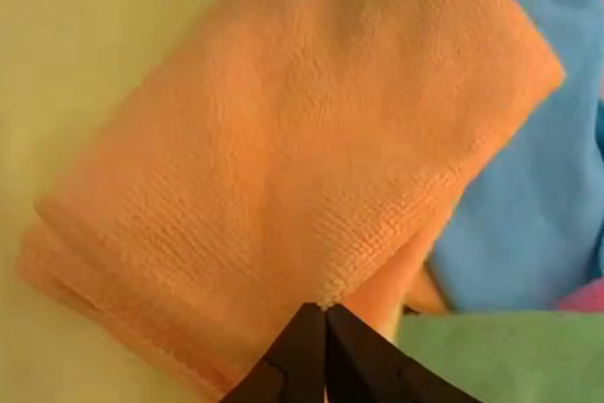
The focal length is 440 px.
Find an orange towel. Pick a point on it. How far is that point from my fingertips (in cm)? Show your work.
Where the fingertips would meet: pixel (329, 322), depth ≈ 10.9 cm
Orange towel: pixel (256, 197), depth ≈ 11.7 cm
Ahead = object depth - fingertip depth = 11.7 - 10.9 = 0.8 cm
Right of the fingertips ≈ -1.9 cm
Down from the fingertips ≈ -3.2 cm
Total distance = sqrt(ahead^2 + right^2 + down^2) = sqrt(0.8^2 + (-1.9)^2 + (-3.2)^2) = 3.8 cm
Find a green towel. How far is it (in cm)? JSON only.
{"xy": [537, 361], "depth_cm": 17.8}
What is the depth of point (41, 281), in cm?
12.2
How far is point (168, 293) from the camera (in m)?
0.110
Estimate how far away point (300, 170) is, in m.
0.121
